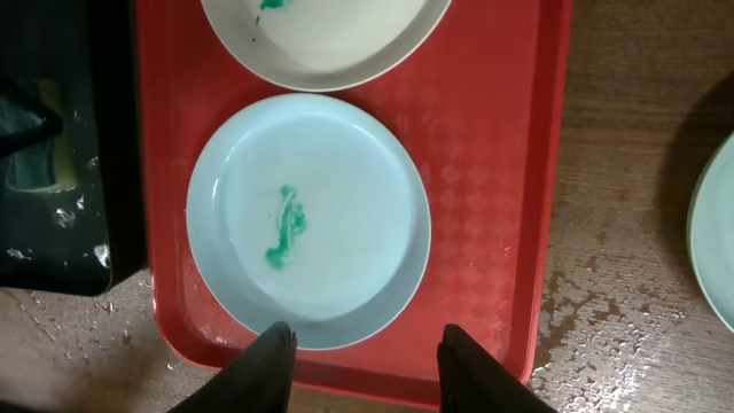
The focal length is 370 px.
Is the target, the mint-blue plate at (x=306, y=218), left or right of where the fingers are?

left

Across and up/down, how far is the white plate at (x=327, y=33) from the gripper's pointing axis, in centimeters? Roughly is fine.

left 3 cm, up 7 cm

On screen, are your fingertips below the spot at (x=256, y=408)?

no

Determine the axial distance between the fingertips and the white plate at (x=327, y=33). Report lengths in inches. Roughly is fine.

9 in

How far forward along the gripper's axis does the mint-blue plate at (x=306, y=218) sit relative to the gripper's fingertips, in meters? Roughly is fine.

0.18 m

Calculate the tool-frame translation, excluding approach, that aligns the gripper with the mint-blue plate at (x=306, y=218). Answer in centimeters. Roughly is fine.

left 4 cm, down 6 cm

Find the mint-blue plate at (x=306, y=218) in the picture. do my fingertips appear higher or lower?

lower

